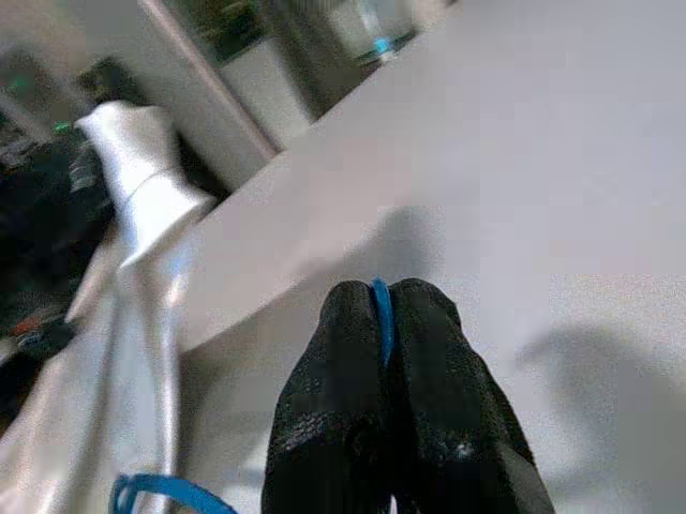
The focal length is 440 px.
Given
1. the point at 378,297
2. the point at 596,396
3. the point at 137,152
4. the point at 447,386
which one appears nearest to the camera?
the point at 447,386

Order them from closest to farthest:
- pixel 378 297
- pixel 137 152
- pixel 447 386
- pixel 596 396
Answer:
pixel 447 386, pixel 378 297, pixel 596 396, pixel 137 152

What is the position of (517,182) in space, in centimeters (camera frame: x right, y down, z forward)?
(11.1, -4.5, 27.3)

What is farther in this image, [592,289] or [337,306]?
[592,289]

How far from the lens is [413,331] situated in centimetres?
7.4

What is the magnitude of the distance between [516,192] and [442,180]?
66 millimetres

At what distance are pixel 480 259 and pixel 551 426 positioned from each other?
10.3 cm

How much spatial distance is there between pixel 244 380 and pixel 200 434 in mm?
39

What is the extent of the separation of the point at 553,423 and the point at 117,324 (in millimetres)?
201

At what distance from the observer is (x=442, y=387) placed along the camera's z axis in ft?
0.209

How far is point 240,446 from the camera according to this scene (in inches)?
9.18

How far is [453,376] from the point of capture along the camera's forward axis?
0.213 feet

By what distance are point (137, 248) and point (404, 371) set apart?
0.166 m

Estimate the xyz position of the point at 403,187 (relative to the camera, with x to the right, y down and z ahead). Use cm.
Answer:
(4.9, -5.2, 34.4)

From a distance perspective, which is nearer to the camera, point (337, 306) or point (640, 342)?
point (337, 306)

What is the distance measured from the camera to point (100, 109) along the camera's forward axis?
21.5cm

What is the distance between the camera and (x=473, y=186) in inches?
11.60

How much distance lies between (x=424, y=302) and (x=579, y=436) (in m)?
0.109

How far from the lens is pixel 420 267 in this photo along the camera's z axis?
264mm

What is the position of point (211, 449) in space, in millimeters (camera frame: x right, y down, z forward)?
(-73, 111, 242)

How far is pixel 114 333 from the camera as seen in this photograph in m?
0.217

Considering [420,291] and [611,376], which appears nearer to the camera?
[420,291]

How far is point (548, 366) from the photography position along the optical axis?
17.4 centimetres
